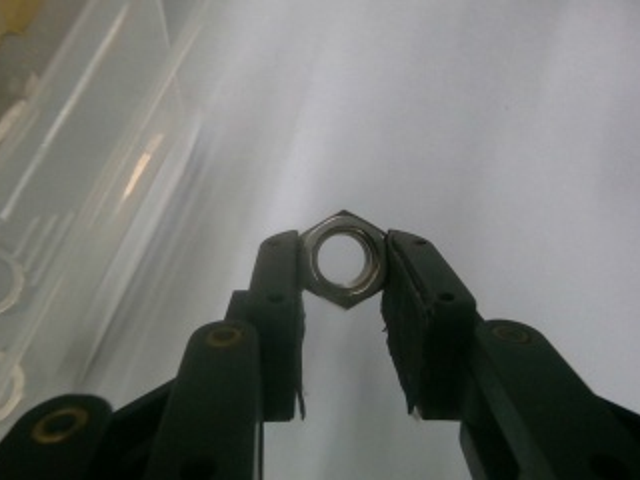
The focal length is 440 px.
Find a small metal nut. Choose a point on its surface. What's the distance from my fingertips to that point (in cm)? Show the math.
Where the fingertips would meet: at (339, 269), depth ≈ 11.4 cm
Small metal nut: at (345, 225), depth ≈ 9.3 cm
Forward = object depth - fingertip depth = 9.3 - 11.4 = -2.1 cm
Right of the fingertips ≈ 0.0 cm
Down from the fingertips ≈ -1.1 cm
Total distance = √(forward² + right² + down²) = √((-2.1)² + 0.0² + (-1.1)²) = 2.4 cm
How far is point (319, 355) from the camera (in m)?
0.169
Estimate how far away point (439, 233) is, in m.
0.184
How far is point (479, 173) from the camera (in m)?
0.192
